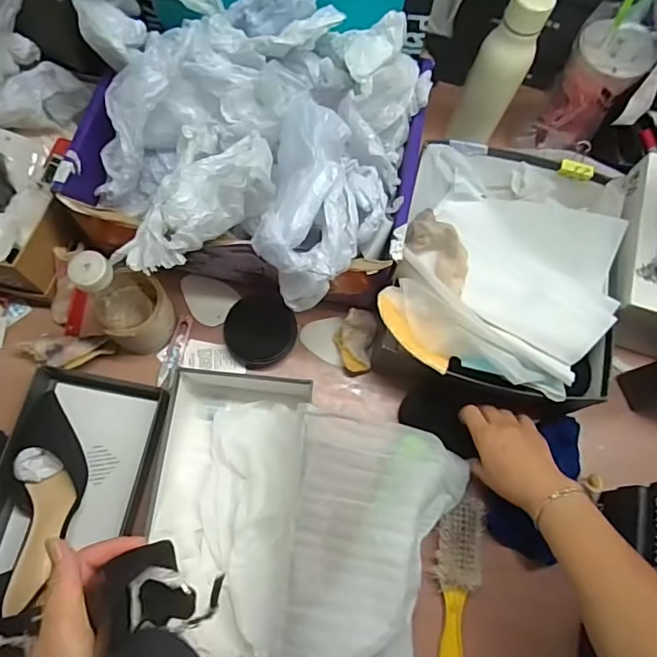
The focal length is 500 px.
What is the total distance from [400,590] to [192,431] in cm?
29.9

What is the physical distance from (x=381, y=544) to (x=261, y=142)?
436mm

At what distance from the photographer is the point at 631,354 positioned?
0.682 metres

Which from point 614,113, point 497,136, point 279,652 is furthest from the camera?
point 497,136

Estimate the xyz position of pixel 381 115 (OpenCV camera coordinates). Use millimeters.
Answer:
(60, -246, 577)

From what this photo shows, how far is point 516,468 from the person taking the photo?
1.675 ft

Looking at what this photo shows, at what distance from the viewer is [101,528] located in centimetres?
54.9

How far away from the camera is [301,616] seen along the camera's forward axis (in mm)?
472

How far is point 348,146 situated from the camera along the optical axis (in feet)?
1.905

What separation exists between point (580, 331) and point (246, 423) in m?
0.396

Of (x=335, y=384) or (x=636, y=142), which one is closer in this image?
(x=335, y=384)

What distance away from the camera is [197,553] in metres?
0.546

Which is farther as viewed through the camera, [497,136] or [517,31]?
[497,136]

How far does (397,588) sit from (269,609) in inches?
5.41

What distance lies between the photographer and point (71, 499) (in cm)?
55.2

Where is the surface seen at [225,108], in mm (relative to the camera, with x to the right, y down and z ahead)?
(-117, -250, 559)

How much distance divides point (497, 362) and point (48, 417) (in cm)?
52.7

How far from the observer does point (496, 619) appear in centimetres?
53.7

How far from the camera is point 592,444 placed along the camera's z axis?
0.637m

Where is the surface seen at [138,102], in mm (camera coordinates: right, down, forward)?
(-212, -251, 542)

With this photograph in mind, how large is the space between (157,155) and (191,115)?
0.259ft

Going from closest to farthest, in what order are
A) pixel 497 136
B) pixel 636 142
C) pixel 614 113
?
pixel 614 113, pixel 636 142, pixel 497 136

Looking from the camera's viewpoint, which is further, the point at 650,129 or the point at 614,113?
the point at 650,129
